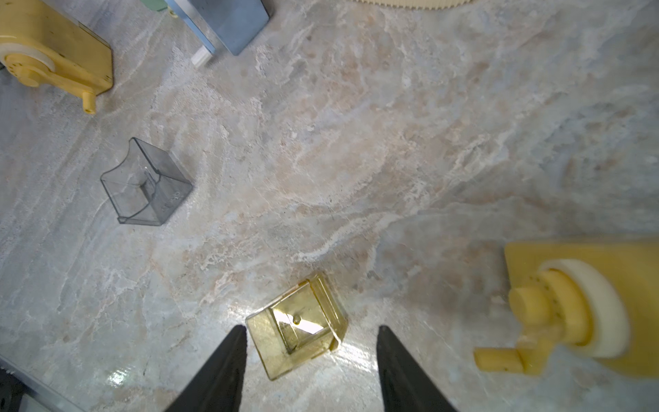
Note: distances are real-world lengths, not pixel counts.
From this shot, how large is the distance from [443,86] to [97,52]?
1.233 feet

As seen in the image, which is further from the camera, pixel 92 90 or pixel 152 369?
pixel 92 90

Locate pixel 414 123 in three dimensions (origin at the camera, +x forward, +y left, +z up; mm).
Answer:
(189, -81, 64)

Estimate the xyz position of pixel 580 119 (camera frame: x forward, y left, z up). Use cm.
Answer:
(16.0, -18.5, 5.6)

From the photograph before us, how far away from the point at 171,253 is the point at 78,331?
0.142 meters

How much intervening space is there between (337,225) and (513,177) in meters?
0.133

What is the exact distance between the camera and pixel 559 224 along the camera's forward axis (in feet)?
0.510

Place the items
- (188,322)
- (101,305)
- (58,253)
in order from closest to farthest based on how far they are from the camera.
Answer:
1. (188,322)
2. (101,305)
3. (58,253)

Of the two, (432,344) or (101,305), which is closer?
(432,344)

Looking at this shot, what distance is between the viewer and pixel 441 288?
16.9 cm

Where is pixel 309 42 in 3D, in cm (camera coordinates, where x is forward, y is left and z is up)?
(22.3, 0.5, 14.7)

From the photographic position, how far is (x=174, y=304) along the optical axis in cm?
22.4

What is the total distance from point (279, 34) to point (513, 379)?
12.80 inches

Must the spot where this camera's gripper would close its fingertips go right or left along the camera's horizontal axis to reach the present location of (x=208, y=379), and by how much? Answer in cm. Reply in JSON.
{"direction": "left", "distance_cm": 3.1}

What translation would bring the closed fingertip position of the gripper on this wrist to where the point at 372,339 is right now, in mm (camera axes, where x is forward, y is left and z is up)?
(81, -43, -44)

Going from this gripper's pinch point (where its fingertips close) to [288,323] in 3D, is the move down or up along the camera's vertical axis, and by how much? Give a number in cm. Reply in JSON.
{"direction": "down", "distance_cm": 4.1}

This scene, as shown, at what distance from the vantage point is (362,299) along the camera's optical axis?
0.596ft

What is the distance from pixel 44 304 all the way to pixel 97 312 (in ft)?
0.283

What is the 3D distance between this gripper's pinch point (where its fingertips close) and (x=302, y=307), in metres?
0.102

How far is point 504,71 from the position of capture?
0.176 metres

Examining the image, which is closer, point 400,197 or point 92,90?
point 400,197

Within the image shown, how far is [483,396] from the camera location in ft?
0.507

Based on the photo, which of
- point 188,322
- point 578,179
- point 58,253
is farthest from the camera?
point 58,253

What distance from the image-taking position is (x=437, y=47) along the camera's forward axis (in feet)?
0.628

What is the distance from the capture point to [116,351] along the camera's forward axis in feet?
0.770

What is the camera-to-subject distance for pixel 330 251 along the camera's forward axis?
193mm

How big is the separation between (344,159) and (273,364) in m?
0.166
